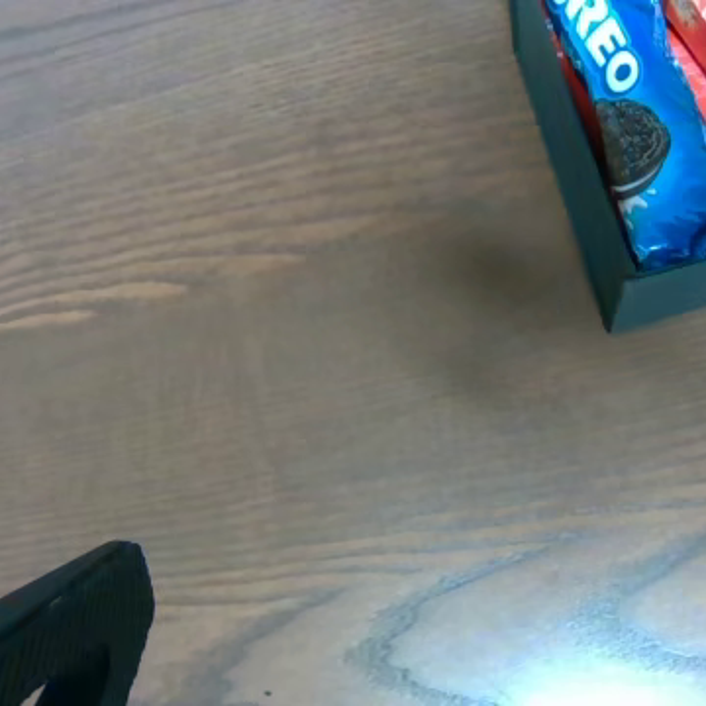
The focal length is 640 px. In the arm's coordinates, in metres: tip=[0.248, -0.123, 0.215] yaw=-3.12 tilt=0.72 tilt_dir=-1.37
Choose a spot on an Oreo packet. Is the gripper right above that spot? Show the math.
Oreo packet: at (687, 212)
Where the gripper would land: (504, 535)
Error right in the picture ~ 0.076 m
Error up in the picture ~ 0.120 m
Picture right, in the arm's axes = (cos(yaw), sin(yaw)) = (cos(-3.12), sin(-3.12)) = (-1.000, -0.022)
Picture up, in the arm's axes = (-sin(yaw), cos(yaw)) = (0.022, -1.000)
Move = error right * picture right + error up * picture up = 0.076 * (-1.000, -0.022) + 0.120 * (0.022, -1.000) = (-0.073, -0.122) m
Target = tip + move = (0.248, -0.123) + (-0.073, -0.122) = (0.175, -0.245) m
Distance to move = sqrt((-0.073)**2 + (-0.122)**2) = 0.142 m
Lined up (within 0.02 m)? 0.142 >= 0.02, so no
